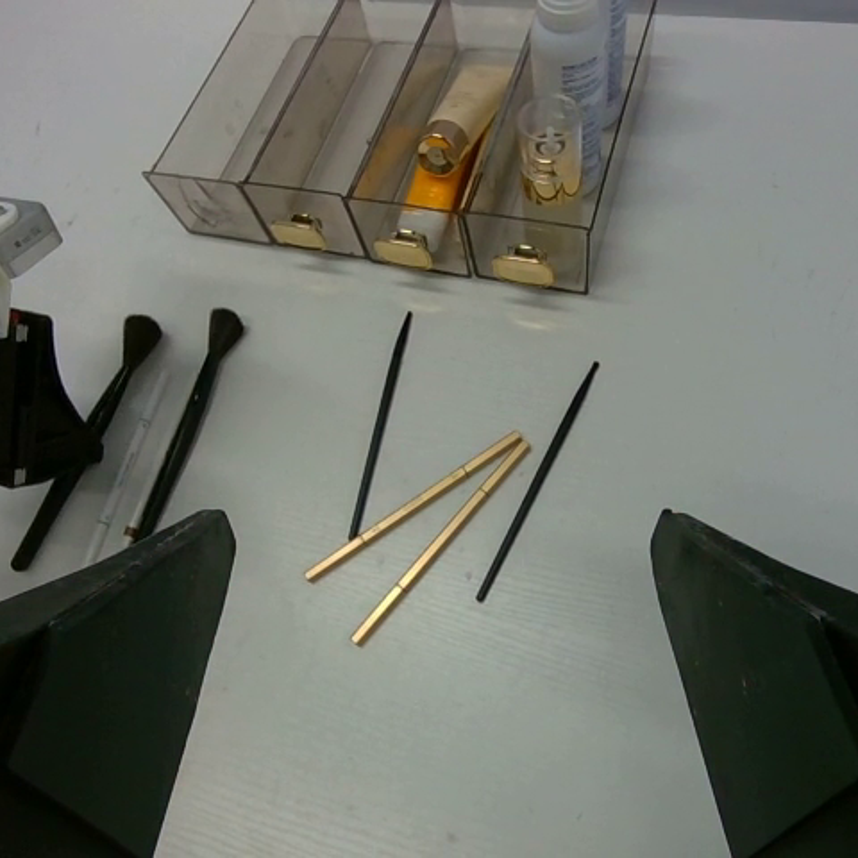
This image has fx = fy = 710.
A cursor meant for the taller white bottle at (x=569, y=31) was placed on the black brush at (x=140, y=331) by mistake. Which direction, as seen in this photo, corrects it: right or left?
Right.
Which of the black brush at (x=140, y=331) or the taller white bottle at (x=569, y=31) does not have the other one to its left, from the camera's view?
The black brush.
